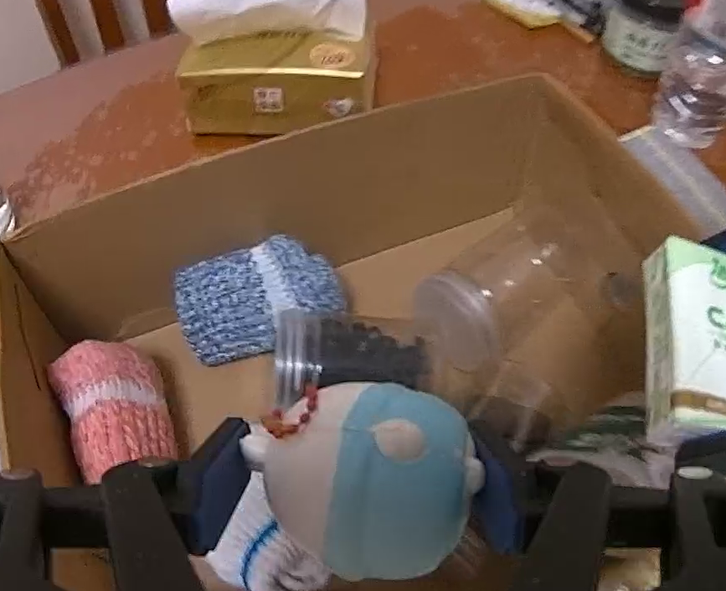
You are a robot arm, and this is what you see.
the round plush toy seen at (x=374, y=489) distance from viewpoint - 4.7 in
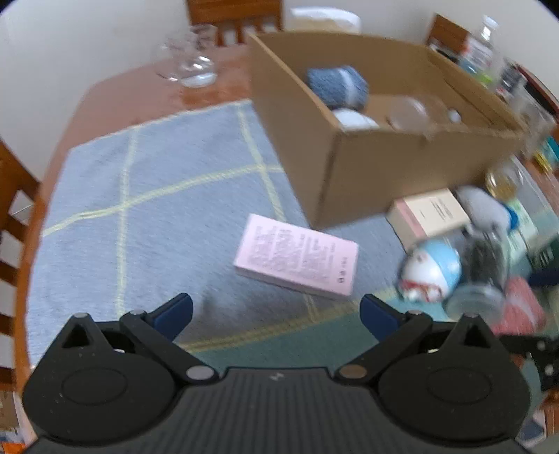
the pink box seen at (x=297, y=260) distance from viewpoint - 6.6 in
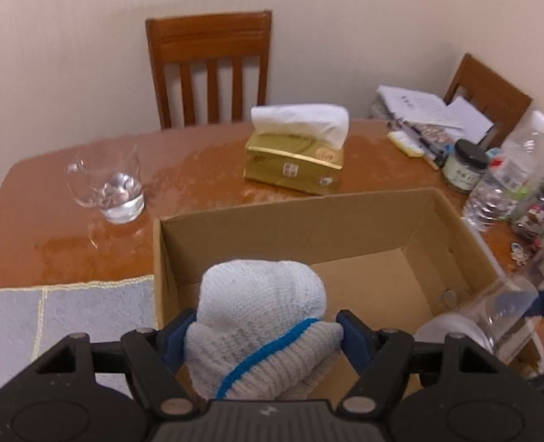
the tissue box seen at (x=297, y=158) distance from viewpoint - 15.6 in
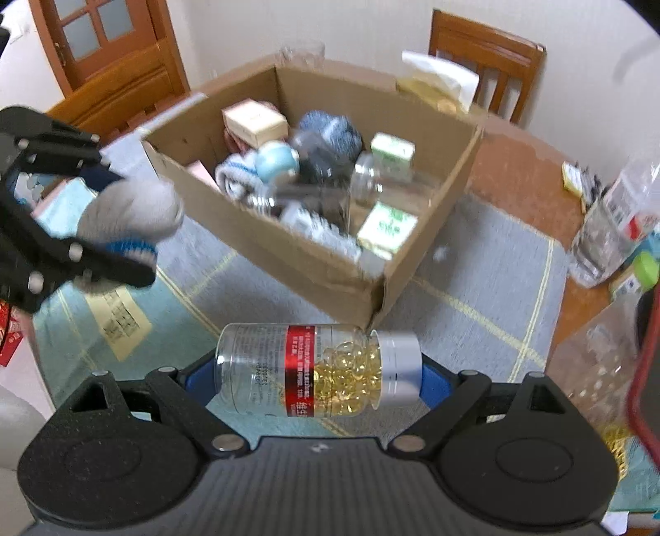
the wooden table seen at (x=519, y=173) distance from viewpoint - 14.7 in
